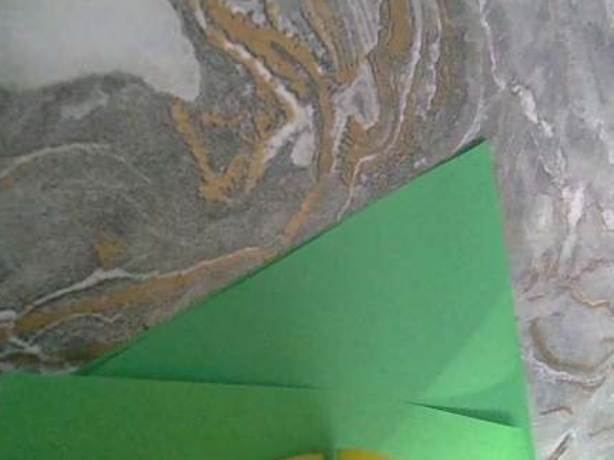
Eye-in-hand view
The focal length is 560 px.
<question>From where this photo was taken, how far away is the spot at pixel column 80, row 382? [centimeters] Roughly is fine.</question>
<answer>Roughly 6 cm from the viewpoint.</answer>
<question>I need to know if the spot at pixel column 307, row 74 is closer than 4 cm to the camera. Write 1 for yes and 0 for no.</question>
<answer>0</answer>
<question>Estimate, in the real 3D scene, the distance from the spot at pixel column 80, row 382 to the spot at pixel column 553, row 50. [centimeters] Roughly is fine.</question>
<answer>I get 10 cm.</answer>
